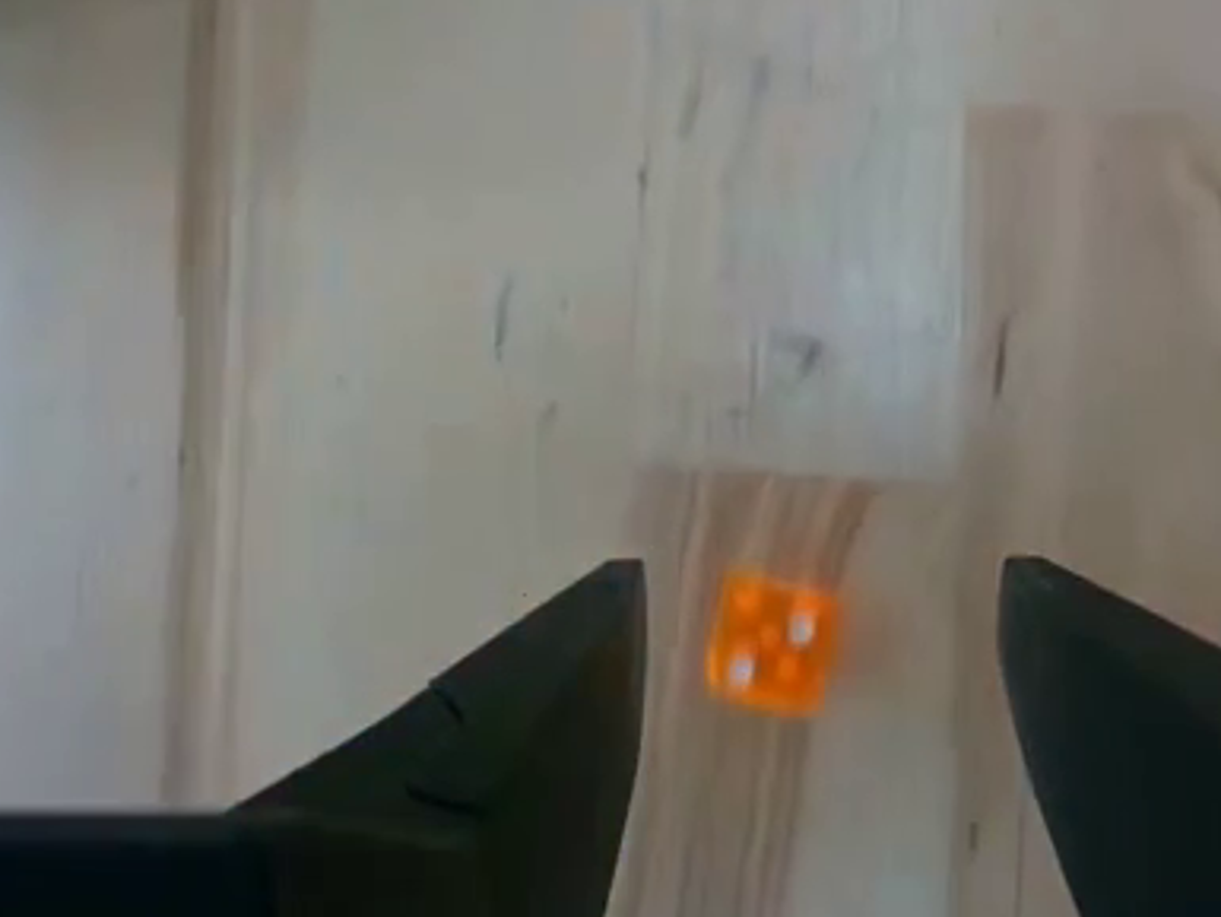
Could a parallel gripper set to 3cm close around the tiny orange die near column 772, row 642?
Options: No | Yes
Yes
